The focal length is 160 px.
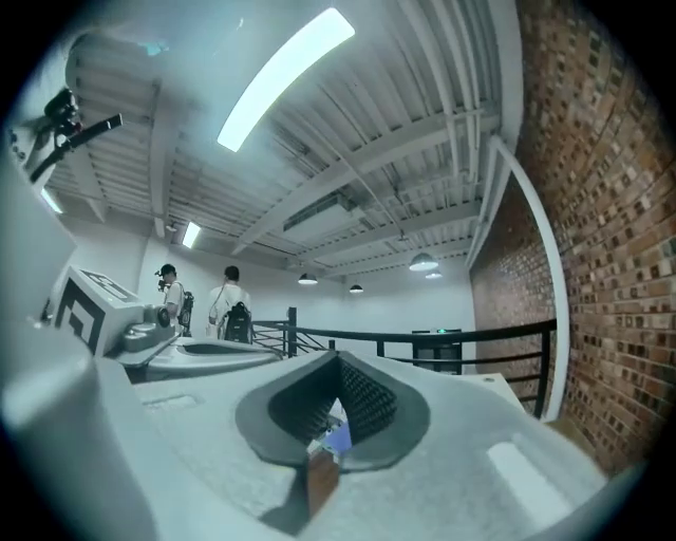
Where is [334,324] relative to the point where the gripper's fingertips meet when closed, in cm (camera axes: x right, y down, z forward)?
(-26.4, 206.5, 635.3)

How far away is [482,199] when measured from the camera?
7.193 feet

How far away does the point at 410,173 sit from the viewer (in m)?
1.943

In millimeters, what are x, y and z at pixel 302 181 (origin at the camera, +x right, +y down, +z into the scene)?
(-560, -1358, 2122)

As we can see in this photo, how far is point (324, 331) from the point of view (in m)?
1.849

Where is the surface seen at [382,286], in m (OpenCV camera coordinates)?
(1.745, 0.542, 6.511)

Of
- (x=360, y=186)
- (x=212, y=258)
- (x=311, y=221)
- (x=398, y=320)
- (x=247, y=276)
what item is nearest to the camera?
(x=360, y=186)

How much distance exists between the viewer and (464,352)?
4.606 m

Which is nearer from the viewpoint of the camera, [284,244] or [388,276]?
[284,244]

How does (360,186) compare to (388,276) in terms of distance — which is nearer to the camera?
(360,186)

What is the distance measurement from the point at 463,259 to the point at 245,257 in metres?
7.168

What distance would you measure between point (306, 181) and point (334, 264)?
4.145m

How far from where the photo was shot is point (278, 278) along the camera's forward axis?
4.948 meters

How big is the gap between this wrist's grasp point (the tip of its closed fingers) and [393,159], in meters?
1.881

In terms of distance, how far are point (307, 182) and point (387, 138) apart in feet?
3.939

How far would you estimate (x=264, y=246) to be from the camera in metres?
4.213

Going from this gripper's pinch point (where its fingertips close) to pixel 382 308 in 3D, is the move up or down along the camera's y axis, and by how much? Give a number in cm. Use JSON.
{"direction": "down", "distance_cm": 134.0}

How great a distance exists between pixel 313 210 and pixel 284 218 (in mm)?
491

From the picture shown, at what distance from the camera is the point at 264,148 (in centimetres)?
151.3

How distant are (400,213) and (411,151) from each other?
1.689 meters

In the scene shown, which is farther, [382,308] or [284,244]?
[382,308]

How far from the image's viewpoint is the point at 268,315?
4.464m

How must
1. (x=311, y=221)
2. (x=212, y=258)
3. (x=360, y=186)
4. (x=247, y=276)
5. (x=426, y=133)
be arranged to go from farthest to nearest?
(x=247, y=276) → (x=212, y=258) → (x=311, y=221) → (x=360, y=186) → (x=426, y=133)

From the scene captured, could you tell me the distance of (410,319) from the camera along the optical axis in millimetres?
5690

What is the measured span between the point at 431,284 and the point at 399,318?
1.765 metres

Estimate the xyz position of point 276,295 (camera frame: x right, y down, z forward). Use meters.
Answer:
(-2.020, 0.672, 4.782)

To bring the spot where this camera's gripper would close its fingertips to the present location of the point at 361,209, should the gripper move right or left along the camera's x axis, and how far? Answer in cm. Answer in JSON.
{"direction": "right", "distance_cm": 32.4}
